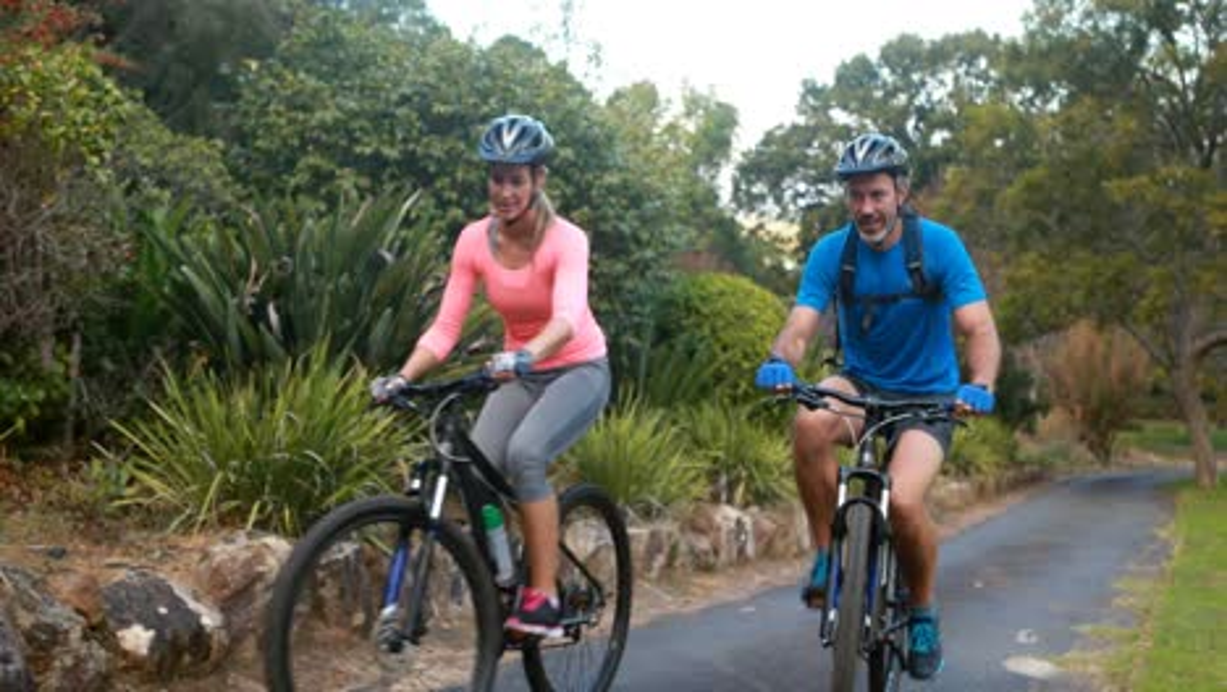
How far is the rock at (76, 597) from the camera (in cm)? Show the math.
Opposite edges: (51, 576), (102, 619)
Actual span ~ 24.8 cm
Apparent span = sqrt((102 - 51)**2 + (619 - 576)**2) = 67 px
Focal length ~ 1360 px
Depth = focal length * actual span / apparent span = 1360 * 24.8 / 67 = 503.4 cm
